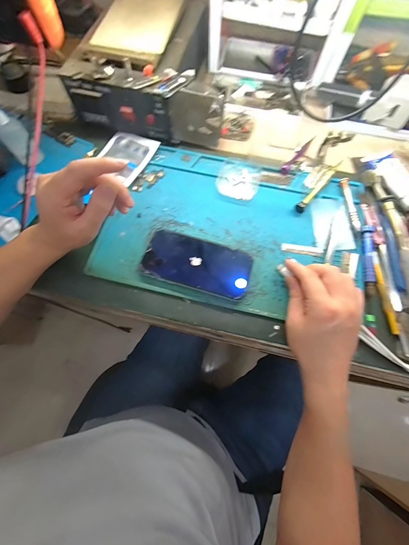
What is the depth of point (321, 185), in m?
0.356
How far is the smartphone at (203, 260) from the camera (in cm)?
31.9
